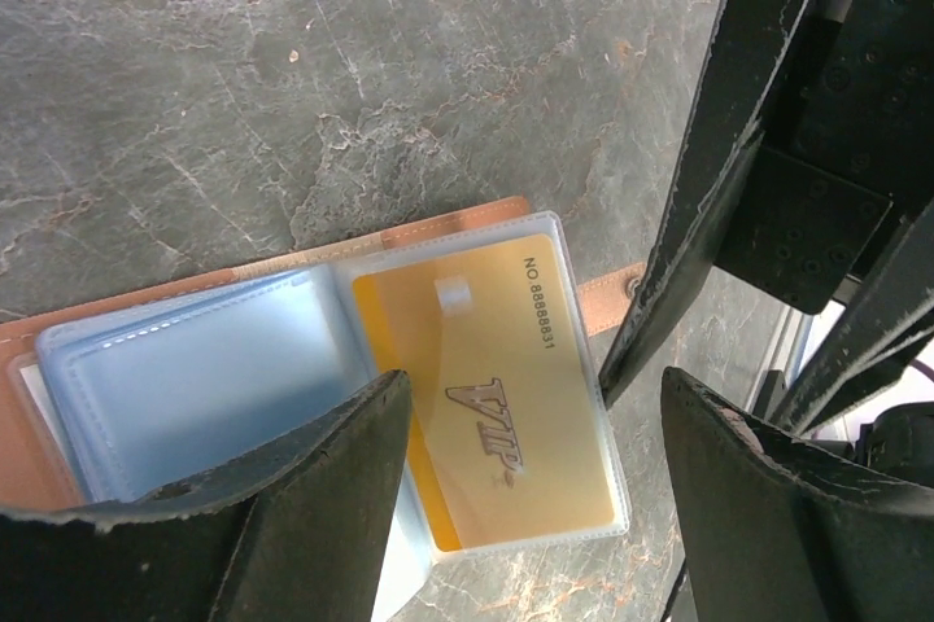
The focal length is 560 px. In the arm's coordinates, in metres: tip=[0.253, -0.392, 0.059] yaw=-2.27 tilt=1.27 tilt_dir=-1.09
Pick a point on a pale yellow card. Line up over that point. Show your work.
Pale yellow card: at (465, 314)
Going straight down, the gripper lands at: (533, 382)
Error right in the image ≈ -0.017 m
Error up in the image ≈ 0.017 m
Image right, in the arm's axes = (cos(yaw), sin(yaw)) = (cos(-2.27), sin(-2.27)) = (-0.644, -0.765)
Image up, in the arm's axes = (-sin(yaw), cos(yaw)) = (0.765, -0.644)
Move = error right * image right + error up * image up = -0.017 * (-0.644, -0.765) + 0.017 * (0.765, -0.644) = (0.024, 0.002) m
Target = tip + move = (0.253, -0.392) + (0.024, 0.002) = (0.277, -0.390) m
Distance to move = sqrt(0.024^2 + 0.002^2) = 0.024 m
Lined up before moving (within 0.02 m)? 0.024 >= 0.02, so no
